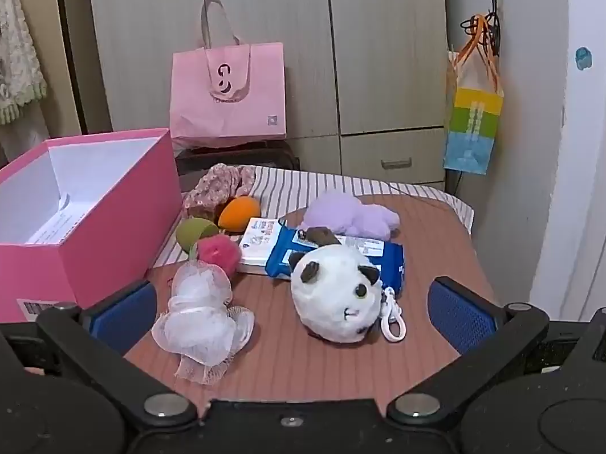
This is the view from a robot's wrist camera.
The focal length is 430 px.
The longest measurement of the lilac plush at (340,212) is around 10 cm.
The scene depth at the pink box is 36 cm.
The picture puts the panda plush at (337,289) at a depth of 30 cm.
